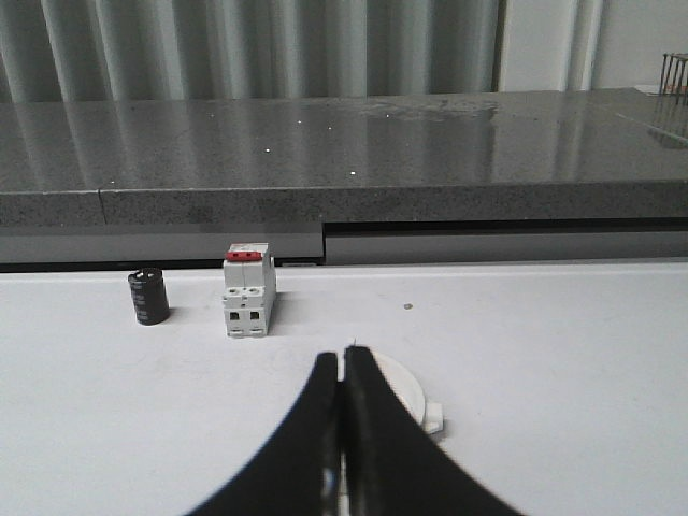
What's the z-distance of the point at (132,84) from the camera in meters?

1.055

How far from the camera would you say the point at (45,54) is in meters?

1.050

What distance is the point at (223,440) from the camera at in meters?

0.363

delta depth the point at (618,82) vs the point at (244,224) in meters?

0.476

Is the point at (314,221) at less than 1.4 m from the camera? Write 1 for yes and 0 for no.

1

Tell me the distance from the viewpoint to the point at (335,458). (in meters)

0.077

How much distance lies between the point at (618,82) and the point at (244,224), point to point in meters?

0.859

